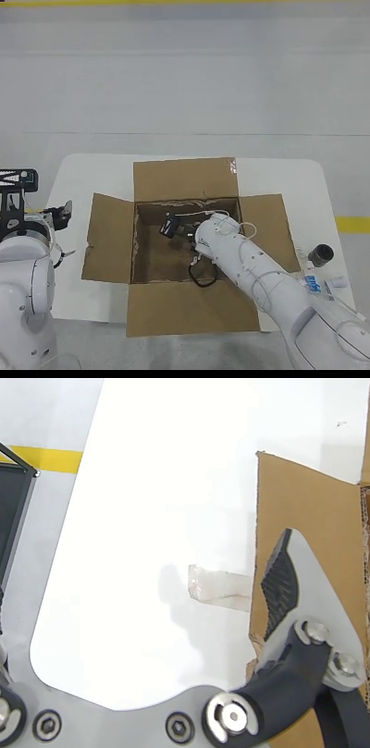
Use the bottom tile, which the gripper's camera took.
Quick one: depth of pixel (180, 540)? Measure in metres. 0.474 metres.
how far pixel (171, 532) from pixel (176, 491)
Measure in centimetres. 6.4 centimetres.
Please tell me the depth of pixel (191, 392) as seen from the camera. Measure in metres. 0.500 metres.
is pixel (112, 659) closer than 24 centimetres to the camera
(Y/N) N.
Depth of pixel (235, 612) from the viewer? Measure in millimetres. 461 millimetres.
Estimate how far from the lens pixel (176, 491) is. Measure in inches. 19.0 inches.
